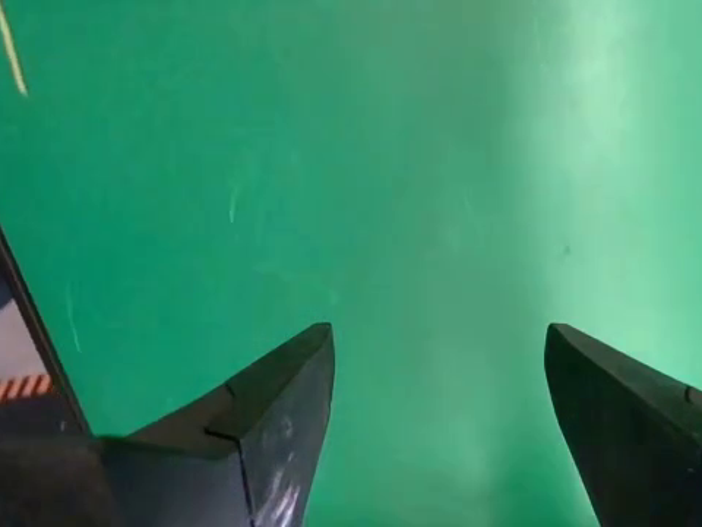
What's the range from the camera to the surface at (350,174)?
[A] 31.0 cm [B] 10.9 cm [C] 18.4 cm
[A]
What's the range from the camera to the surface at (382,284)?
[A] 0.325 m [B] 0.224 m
[A]
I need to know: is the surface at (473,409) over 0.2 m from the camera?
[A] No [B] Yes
[B]
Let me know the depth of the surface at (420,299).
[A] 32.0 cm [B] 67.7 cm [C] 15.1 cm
[A]
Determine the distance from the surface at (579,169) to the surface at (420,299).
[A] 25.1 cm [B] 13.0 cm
[B]
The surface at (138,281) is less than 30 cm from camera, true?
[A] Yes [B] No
[B]
